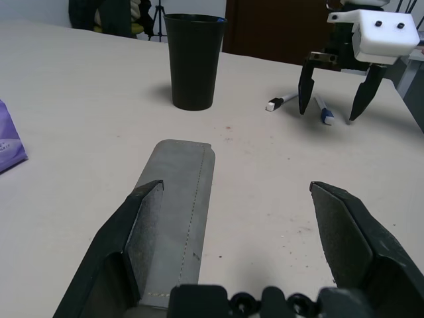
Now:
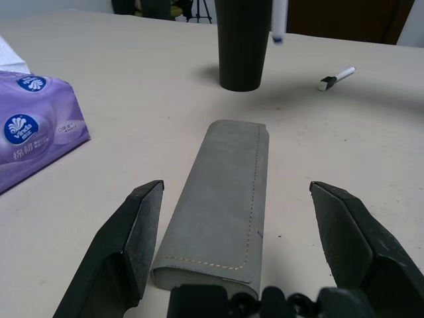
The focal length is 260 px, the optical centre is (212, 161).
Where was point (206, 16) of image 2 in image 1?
[166, 35]
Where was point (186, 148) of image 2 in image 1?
[132, 168]
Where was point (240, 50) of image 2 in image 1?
[191, 71]
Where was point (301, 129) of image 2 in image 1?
[248, 148]
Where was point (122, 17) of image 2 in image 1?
[78, 32]
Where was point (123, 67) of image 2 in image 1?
[73, 84]
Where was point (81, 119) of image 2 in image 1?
[16, 138]
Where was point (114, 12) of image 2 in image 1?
[72, 26]
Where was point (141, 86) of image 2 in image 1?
[91, 103]
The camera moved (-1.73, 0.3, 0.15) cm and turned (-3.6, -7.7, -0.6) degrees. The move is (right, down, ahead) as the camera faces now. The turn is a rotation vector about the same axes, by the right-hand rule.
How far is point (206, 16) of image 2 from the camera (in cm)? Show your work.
Match in image 1: (166, 35)
Lens distortion: small
Corrected for the turn = (166, 35) rotated by (3.6, 7.7, 0.6) degrees = (202, 16)
Parallax in x = 202 − 206 = -4 px, too small to triangulate
Depth ≈ 228.9 cm
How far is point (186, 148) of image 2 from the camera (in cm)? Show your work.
Match in image 1: (132, 168)
Lens distortion: small
Corrected for the turn = (132, 168) rotated by (3.6, 7.7, 0.6) degrees = (169, 151)
Parallax in x = 169 − 186 = -17 px
Pixels from centre = 169 − 212 = -43 px
Depth = (focal length × move right − pixels from centre × move ahead) / parallax = (260 × (-1.73) − (-43) × 0.15) / (-17) = (-449.8 − (-6.45)) / (-17) = -443.35 / (-17) = 26.1 cm
